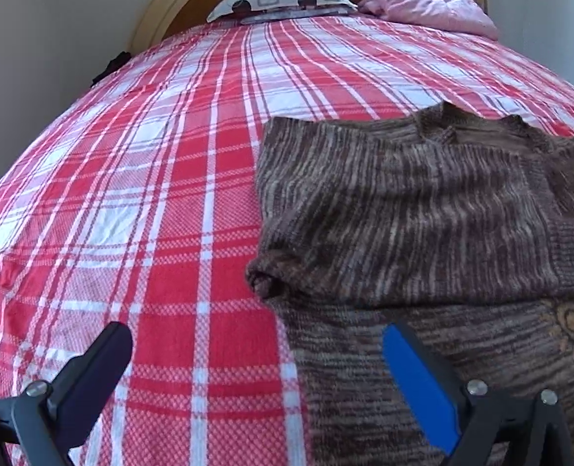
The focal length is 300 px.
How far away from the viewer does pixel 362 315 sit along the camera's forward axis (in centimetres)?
14.0

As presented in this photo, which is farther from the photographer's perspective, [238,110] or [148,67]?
[148,67]

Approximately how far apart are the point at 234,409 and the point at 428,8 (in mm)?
1387

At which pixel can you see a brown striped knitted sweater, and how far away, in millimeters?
(437, 208), 175 millimeters

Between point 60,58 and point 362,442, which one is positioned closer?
point 362,442

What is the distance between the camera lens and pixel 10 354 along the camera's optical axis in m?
0.123

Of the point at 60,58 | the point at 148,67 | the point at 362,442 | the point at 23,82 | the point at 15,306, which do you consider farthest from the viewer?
the point at 60,58

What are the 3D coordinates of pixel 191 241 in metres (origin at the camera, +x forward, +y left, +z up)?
(0.191, 0.063, -0.005)

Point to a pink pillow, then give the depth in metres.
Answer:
(432, 9), 0.865 metres

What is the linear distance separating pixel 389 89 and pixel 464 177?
0.197 meters

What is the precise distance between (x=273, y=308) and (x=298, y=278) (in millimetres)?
21

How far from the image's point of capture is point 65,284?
0.554ft

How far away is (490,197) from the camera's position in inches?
6.99

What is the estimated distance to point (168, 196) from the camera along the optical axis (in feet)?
0.759

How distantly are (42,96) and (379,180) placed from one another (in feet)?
5.829

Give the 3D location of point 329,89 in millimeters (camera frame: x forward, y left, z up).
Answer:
(338, -55, 175)

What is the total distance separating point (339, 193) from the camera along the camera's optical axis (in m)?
0.174

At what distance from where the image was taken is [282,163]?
21.3 cm

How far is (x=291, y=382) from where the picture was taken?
12.1cm
